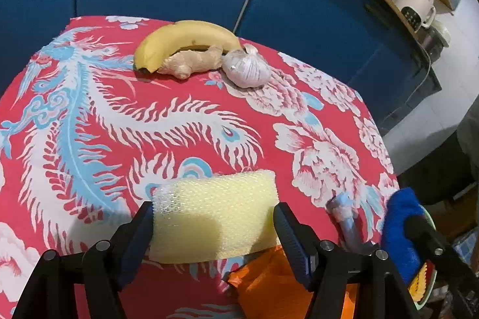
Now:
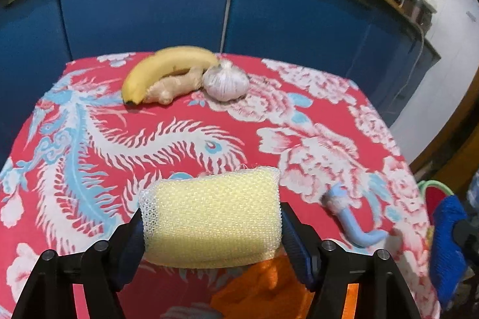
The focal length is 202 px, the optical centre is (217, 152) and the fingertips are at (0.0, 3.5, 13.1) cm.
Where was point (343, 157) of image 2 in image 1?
[347, 166]
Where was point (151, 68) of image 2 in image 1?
[171, 38]
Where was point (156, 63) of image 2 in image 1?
[176, 34]
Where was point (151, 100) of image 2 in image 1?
[166, 72]
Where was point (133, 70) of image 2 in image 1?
[150, 36]
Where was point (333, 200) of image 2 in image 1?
[340, 208]
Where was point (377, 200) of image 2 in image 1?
[371, 212]
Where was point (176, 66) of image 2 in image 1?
[196, 40]
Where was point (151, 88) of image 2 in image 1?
[170, 58]
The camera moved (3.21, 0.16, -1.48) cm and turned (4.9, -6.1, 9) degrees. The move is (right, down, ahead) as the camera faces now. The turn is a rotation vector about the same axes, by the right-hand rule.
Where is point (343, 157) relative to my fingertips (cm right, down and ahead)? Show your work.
In image 1: (347, 166)
Lens distortion: too large to triangulate
Estimated depth ≈ 20.1 cm
Right of the camera ≈ 14.5 cm
Down from the camera ≈ 0.6 cm
Offset = (right, down, depth) − fingertips = (14.5, 0.6, 20.1) − (0.0, 3.5, 13.1) = (14.5, -2.9, 7.0) cm
If I closed now, would that point be between the fingertips? no
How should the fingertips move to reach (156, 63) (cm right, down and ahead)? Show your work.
In image 1: (176, 34)
Lens distortion: noticeable, but triangulation still works here
Corrected for the turn = (176, 34) rotated by (-4.9, 6.1, -9) degrees = (184, 64)
Parallax in x = 184 − 156 = 28 px
Pixels from centre = 184 − 217 = -33 px
Depth = (focal length × move right − pixels from centre × move ahead) ÷ parallax = (202 × 3.21 − (-33) × (-1.48)) ÷ 28 = (648.42 − 48.84) ÷ 28 = 599.58 ÷ 28 = 21.4 cm
Right of the camera ≈ -7.1 cm
Down from the camera ≈ -10.4 cm
Offset = (right, down, depth) − fingertips = (-7.1, -10.4, 21.4) − (0.0, 3.5, 13.1) = (-7.1, -13.9, 8.3) cm
If I closed now, would that point be between the fingertips? no
